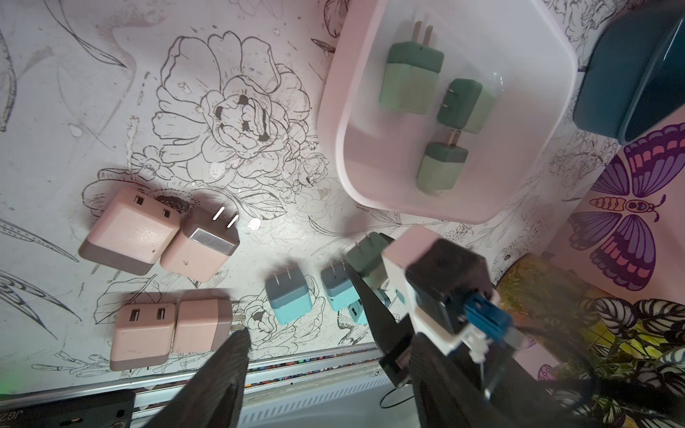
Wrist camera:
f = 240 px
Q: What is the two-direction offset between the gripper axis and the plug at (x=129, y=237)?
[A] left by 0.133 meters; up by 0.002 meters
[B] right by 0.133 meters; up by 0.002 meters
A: [A] left by 0.133 meters; up by 0.002 meters
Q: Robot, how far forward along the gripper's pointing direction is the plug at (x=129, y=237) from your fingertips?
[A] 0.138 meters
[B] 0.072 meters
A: [B] 0.072 meters
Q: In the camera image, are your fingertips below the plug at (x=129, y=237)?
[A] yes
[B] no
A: [A] yes
